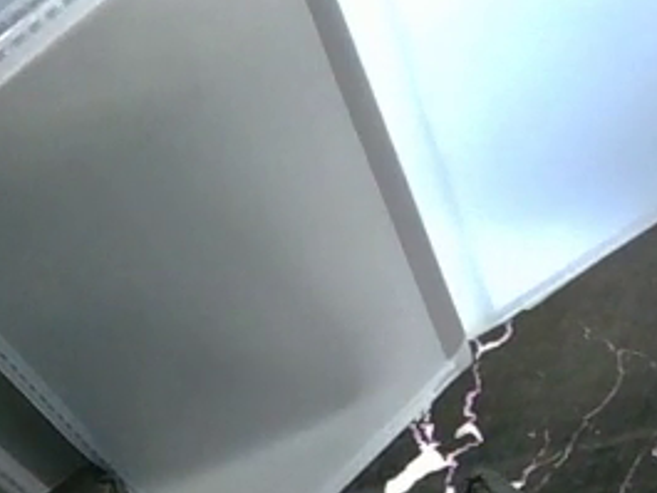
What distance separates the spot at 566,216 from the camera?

Close to 6.8 inches.

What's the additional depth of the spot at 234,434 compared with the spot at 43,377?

My estimate is 1.0 inches.

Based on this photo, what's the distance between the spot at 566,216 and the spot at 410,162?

approx 1.4 inches

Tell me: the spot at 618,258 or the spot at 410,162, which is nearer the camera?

The spot at 410,162, by the look of it.

